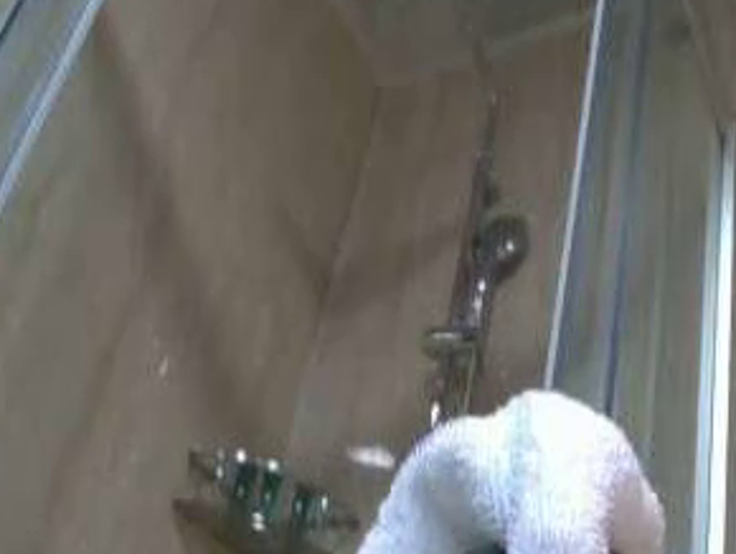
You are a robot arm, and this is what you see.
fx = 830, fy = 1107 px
From the camera, how far is the towel at pixel (529, 481)?
Options: 201 millimeters | 622 millimeters | 427 millimeters | 293 millimeters
=> 201 millimeters
How far do you reckon the towel at pixel (529, 481) is from point (62, 420)?
Options: 1727 millimeters | 1018 millimeters
=> 1018 millimeters
When you look at this photo, can you tell me which of the two, point (62, 420) or point (412, 512), is positioned farther away from the camera that took it?
Options: point (412, 512) | point (62, 420)
=> point (62, 420)
